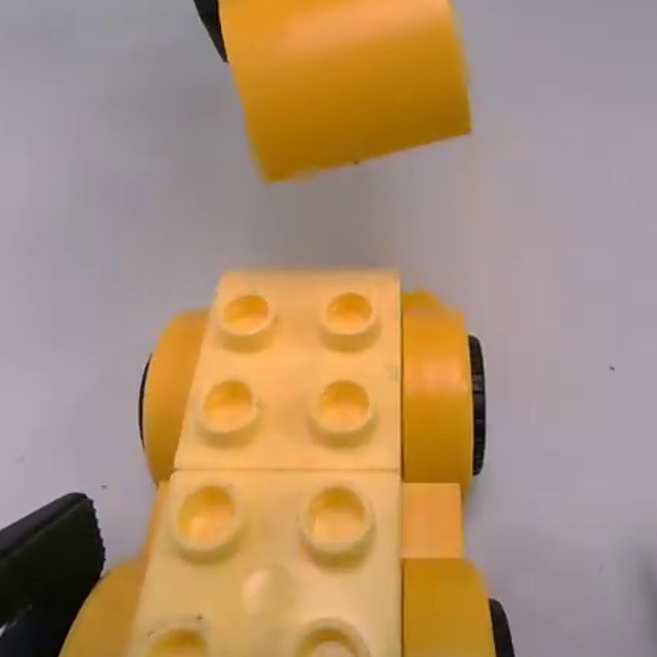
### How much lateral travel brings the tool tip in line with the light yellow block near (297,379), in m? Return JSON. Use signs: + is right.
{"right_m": -0.013}

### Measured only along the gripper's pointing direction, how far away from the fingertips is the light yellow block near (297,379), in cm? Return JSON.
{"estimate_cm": 0.7}

